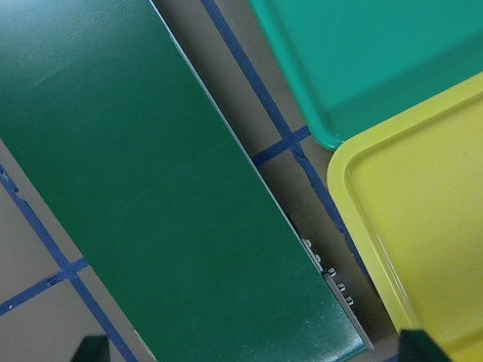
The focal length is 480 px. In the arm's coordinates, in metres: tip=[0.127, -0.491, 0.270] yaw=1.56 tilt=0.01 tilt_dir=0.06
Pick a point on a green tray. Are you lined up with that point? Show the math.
Green tray: pixel (64, 54)
Going straight down, the gripper lands at: (232, 216)
Gap right in the image ≈ -0.118 m
Gap up in the image ≈ 0.123 m
Image right, in the arm's axes = (cos(yaw), sin(yaw)) = (cos(1.56), sin(1.56)) = (0.011, 1.000)
Image up, in the arm's axes = (-sin(yaw), cos(yaw)) = (-1.000, 0.011)
Move = gap right * image right + gap up * image up = -0.118 * (0.011, 1.000) + 0.123 * (-1.000, 0.011) = (-0.124, -0.117) m
New position = tip + move = (0.127, -0.491) + (-0.124, -0.117) = (0.003, -0.608) m
Distance to move = sqrt((-0.124)^2 + (-0.117)^2) = 0.170 m
Lined up (within 0.02 m)? 0.170 >= 0.02, so no
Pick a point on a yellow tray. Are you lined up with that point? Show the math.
Yellow tray: pixel (435, 187)
Going straight down, the gripper lands at: (232, 216)
Gap right in the image ≈ 0.183 m
Gap up in the image ≈ 0.009 m
Image right, in the arm's axes = (cos(yaw), sin(yaw)) = (cos(1.56), sin(1.56)) = (0.011, 1.000)
Image up, in the arm's axes = (-sin(yaw), cos(yaw)) = (-1.000, 0.011)
Move = gap right * image right + gap up * image up = 0.183 * (0.011, 1.000) + 0.009 * (-1.000, 0.011) = (-0.007, 0.183) m
New position = tip + move = (0.127, -0.491) + (-0.007, 0.183) = (0.120, -0.308) m
Distance to move = sqrt((-0.007)^2 + 0.183^2) = 0.183 m
Lined up (within 0.02 m)? 0.183 >= 0.02, so no
